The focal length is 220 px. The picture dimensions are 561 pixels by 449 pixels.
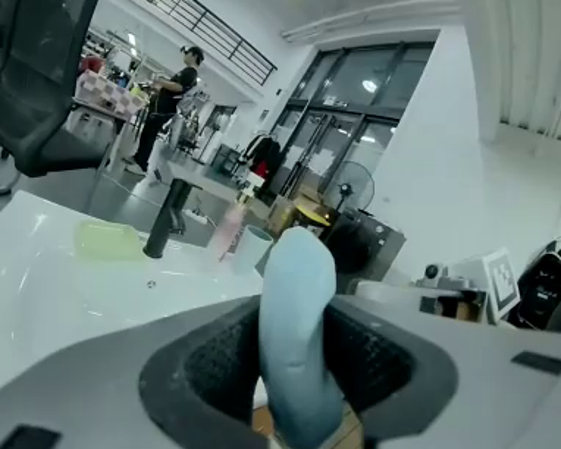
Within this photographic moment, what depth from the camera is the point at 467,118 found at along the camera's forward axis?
209.1 cm

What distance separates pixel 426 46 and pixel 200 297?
203.64 inches

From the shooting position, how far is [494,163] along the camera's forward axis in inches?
72.38

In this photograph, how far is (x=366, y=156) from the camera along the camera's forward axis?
3.471 m

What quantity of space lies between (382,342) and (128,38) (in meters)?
7.365

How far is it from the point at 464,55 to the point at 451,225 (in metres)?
2.694

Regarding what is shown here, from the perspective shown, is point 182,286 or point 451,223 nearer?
point 182,286

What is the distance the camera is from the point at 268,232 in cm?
308.3

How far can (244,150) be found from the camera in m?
5.300

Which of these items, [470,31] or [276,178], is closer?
[470,31]

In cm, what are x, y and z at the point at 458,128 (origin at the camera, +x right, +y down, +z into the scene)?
(231.9, -116.2, 217.6)

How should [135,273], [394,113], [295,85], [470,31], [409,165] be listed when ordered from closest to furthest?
[135,273] < [470,31] < [409,165] < [394,113] < [295,85]

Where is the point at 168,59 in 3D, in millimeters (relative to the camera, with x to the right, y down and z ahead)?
(-3112, -4260, 4559)

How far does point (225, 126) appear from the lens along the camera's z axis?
567.6 cm

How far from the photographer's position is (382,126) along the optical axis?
335.7cm

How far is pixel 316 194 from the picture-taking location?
3.431 metres

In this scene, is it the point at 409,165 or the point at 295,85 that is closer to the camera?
the point at 409,165

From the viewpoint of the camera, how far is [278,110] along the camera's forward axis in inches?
207.27

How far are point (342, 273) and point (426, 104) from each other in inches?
105.53

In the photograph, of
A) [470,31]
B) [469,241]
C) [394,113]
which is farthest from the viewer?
[394,113]

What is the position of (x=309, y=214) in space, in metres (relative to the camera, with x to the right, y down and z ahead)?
(0.345, -0.111, 2.667)

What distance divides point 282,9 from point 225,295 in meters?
7.050

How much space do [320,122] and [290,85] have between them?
1.706 meters
